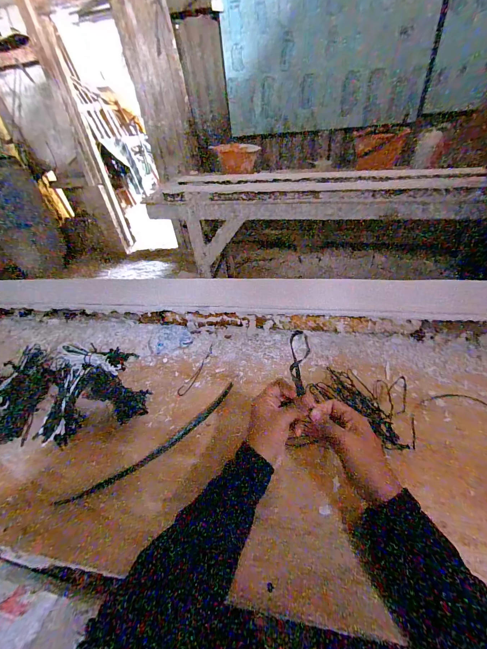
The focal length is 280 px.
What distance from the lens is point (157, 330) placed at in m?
0.651

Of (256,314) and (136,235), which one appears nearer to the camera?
(256,314)

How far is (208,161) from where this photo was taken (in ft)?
6.204

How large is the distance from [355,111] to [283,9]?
0.661 metres

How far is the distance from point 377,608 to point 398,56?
231.1 cm

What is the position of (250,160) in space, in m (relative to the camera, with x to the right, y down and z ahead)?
(0.039, -0.931, 1.616)

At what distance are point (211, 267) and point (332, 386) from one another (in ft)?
4.193

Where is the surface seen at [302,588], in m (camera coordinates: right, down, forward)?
(0.067, 0.306, 0.327)

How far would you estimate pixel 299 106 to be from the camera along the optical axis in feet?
6.071

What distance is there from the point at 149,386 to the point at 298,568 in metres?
0.365

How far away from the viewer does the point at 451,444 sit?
42.8cm

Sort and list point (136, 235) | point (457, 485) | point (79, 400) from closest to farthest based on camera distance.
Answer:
point (457, 485)
point (79, 400)
point (136, 235)

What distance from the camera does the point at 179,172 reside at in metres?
2.160

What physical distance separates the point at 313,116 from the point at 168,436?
2.140 metres

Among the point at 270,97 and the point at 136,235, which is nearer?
the point at 270,97

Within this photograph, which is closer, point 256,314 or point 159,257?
point 256,314

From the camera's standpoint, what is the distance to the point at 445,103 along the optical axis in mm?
1562

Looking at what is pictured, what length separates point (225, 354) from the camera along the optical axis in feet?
1.974

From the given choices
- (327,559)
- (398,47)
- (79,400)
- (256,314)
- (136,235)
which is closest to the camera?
(327,559)

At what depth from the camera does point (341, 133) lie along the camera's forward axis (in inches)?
67.38

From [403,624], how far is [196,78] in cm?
249.7

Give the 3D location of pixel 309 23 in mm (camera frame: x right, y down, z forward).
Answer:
(371, -1696, 1605)

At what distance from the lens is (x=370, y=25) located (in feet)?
5.104
